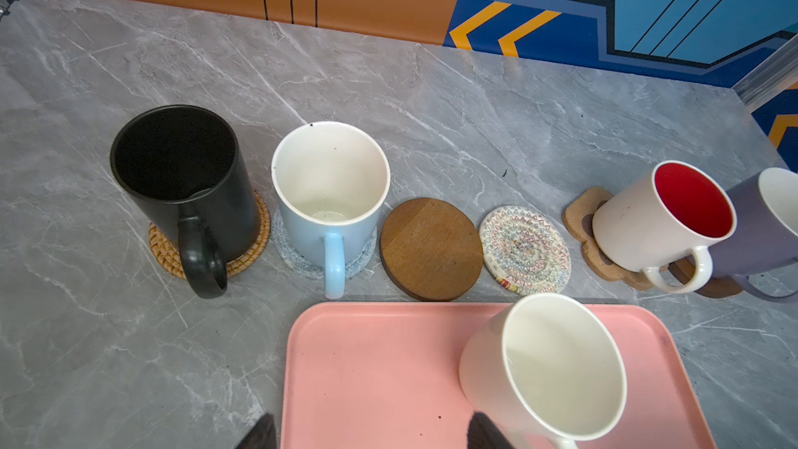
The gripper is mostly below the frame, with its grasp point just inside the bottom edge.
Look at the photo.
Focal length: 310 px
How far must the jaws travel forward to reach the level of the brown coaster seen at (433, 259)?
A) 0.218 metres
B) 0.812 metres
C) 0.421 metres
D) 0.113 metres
A
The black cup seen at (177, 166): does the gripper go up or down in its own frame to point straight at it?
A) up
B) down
A
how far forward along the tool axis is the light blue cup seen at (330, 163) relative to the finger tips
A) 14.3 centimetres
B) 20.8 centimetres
B
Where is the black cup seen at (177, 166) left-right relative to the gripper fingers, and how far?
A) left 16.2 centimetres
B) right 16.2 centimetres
A
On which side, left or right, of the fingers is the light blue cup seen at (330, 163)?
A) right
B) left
B
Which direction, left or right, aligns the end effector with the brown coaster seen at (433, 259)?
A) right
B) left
A
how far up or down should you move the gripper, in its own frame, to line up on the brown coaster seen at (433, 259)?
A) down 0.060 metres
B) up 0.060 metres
A
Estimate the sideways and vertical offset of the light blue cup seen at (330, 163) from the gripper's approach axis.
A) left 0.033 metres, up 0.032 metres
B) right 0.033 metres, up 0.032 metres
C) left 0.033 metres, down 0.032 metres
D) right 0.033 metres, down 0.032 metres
A
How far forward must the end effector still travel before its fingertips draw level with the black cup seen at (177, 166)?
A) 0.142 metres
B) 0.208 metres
B
